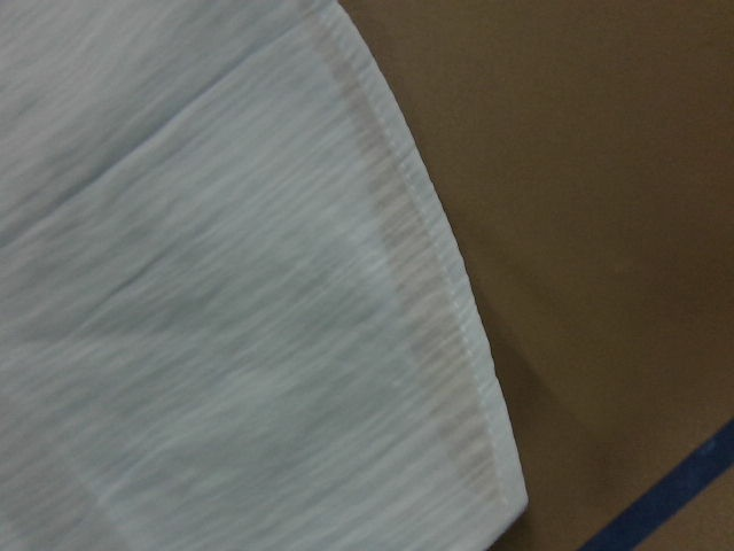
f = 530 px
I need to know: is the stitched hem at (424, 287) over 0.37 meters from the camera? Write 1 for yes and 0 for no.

0

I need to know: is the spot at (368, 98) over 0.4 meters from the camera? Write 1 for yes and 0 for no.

0

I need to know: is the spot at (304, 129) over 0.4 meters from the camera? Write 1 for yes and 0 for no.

0

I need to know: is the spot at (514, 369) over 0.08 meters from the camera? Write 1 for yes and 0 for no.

1

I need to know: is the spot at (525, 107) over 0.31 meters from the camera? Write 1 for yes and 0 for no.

0

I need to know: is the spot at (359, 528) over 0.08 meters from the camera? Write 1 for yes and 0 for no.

1

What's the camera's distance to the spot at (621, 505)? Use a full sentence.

In camera coordinates, the spot at (621, 505) has a depth of 0.154 meters.

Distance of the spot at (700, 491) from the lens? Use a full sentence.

The picture puts the spot at (700, 491) at a depth of 0.152 meters.

